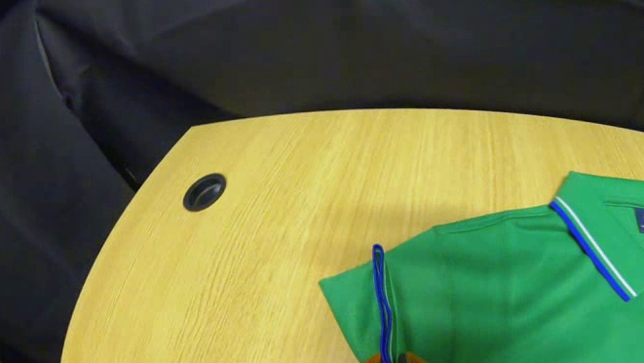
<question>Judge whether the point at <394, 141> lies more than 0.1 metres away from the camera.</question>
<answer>yes</answer>
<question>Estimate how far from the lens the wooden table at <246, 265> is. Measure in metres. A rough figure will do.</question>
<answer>about 0.23 metres</answer>
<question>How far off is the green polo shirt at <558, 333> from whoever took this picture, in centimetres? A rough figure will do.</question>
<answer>about 12 centimetres</answer>
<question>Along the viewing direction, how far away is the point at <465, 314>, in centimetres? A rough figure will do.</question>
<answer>about 15 centimetres</answer>
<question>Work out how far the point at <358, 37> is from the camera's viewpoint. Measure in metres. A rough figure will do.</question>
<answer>about 0.28 metres</answer>
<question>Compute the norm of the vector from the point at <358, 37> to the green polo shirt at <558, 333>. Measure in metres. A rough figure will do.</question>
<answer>about 0.33 metres</answer>
